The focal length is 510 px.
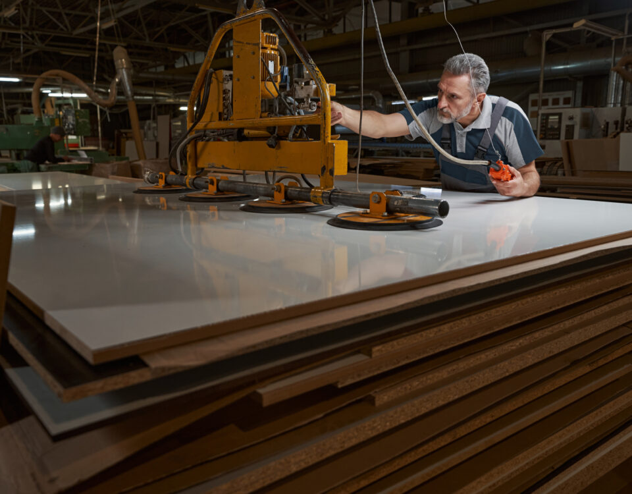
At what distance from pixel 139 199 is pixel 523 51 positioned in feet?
24.2

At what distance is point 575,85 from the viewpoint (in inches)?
304

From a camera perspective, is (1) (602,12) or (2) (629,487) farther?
(1) (602,12)

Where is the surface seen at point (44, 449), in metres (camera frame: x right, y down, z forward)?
(-0.36, 0.27, 0.68)

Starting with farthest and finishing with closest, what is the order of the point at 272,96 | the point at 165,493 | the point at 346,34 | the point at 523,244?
the point at 346,34 > the point at 272,96 > the point at 523,244 > the point at 165,493

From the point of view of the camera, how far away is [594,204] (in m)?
2.09

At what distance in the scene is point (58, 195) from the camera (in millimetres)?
2381

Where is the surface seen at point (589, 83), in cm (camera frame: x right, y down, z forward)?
(404, -241, 758)

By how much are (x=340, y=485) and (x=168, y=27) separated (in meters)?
11.7

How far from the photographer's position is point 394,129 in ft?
9.38

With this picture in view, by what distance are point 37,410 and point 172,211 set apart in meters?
1.24

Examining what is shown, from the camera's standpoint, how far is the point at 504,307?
1.08 metres

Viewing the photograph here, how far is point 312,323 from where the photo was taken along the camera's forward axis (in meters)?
0.77

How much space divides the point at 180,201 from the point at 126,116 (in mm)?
18185

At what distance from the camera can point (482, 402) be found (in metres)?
1.10

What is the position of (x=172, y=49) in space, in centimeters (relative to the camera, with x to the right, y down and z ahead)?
(-312, -429, 1112)

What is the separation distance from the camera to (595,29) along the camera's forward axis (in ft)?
16.0

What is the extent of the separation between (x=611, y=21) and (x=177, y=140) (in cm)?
694

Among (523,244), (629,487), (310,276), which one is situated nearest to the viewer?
(310,276)

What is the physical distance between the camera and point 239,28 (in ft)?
7.72

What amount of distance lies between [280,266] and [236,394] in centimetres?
37

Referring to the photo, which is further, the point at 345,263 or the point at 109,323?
the point at 345,263

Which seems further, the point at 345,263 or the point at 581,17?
the point at 581,17
